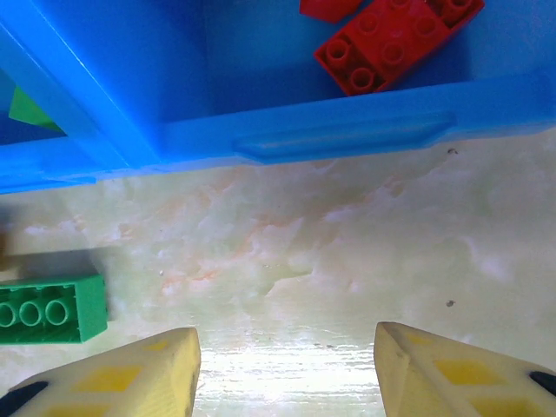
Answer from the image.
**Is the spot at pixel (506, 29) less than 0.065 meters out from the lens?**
No.

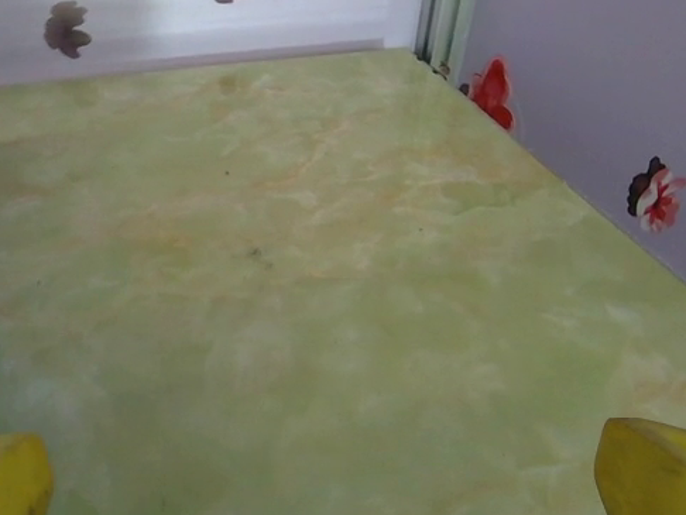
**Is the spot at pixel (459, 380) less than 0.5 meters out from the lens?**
Yes.

